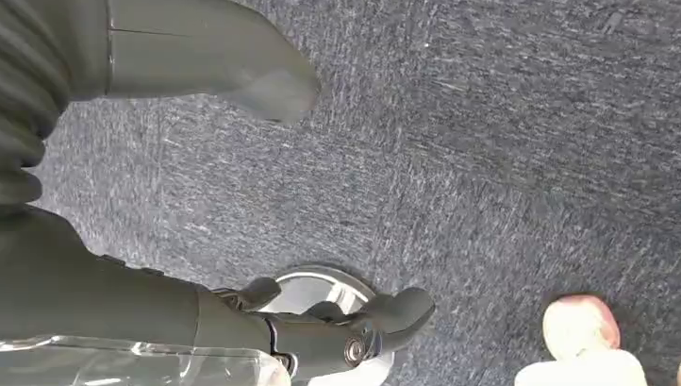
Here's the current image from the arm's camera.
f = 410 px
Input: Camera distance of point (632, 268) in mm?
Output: around 659 millimetres
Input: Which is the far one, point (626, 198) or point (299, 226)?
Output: point (299, 226)
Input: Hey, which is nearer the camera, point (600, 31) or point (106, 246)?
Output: point (600, 31)
